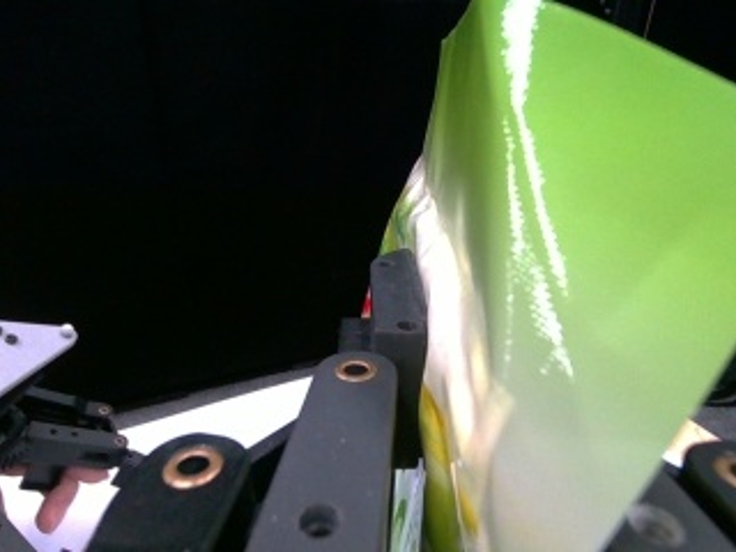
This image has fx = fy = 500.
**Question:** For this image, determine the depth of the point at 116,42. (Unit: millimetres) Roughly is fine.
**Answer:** That's 817 millimeters.

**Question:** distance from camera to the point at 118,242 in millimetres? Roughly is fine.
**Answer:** 950 millimeters.

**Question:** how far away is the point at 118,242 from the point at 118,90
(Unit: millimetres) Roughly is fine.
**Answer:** Estimated: 275 millimeters.

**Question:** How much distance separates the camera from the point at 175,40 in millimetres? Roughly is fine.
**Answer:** 853 millimeters or so.

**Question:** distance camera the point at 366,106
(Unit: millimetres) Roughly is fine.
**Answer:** It's about 1049 millimeters away.

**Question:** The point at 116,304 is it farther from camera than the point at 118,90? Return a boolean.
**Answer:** true

